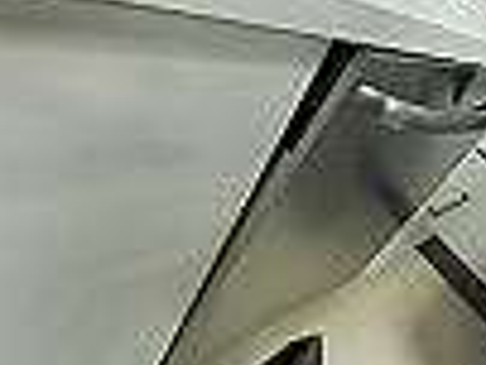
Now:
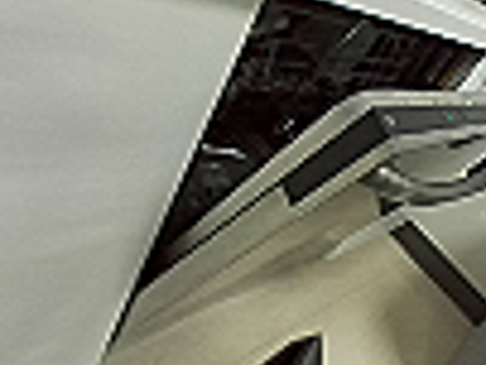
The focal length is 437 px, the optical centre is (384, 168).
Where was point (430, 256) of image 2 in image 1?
[458, 272]
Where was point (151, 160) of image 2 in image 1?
[208, 211]
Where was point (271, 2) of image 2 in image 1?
[335, 53]
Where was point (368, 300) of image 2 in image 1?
[397, 318]
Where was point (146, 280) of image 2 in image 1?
[192, 319]
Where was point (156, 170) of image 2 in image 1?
[211, 219]
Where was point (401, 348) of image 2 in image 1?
out of view
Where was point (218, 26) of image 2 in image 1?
[284, 81]
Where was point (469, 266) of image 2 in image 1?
out of view
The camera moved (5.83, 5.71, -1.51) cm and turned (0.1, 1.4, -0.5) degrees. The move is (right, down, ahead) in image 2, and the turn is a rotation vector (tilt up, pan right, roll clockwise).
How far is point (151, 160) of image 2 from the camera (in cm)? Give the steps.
Same point in image 1: (208, 211)
Lens distortion: small
With the camera's turn undone = (208, 211) rotated by (-0.1, -1.4, 0.5) degrees = (195, 211)
Shift in y = 211 - 160 = 51 px
Pixels from centre = 211 - 168 = 43 px
Depth = (focal length × move down - pixels from centre × move ahead) / shift = (437 × 5.71 - 43 × (-1.51)) / 51 = (2495.27 - (-64.93)) / 51 = 2560.2 / 51 = 50.2 cm
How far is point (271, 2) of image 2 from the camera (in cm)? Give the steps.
Same point in image 1: (335, 53)
Lens distortion: small
With the camera's turn undone = (335, 53) rotated by (-0.1, -1.4, 0.5) degrees = (325, 53)
Shift in x = 325 - 271 = 54 px
Pixels from centre = 325 - 384 = -59 px
Depth = (focal length × move right - pixels from centre × move ahead) / shift = (437 × 5.83 - (-59) × (-1.51)) / 54 = (2547.71 - 89.09) / 54 = 2458.62 / 54 = 45.5 cm
